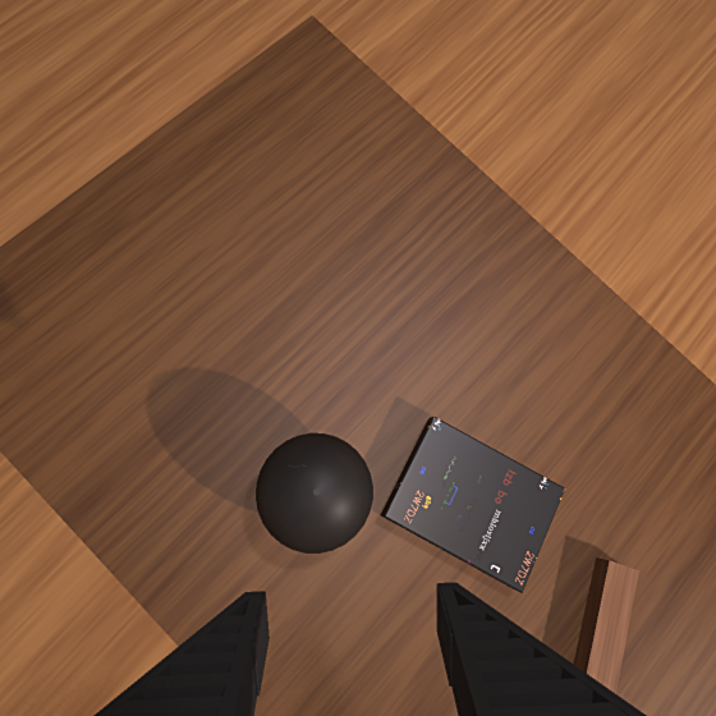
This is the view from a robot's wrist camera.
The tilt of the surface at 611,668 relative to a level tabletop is 0 degrees.
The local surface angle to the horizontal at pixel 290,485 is 25 degrees.
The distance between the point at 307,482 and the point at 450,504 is 3.3 inches.
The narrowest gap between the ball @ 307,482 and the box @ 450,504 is 0.5 inches.
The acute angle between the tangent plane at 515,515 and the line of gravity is 90 degrees.
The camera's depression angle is 75 degrees.
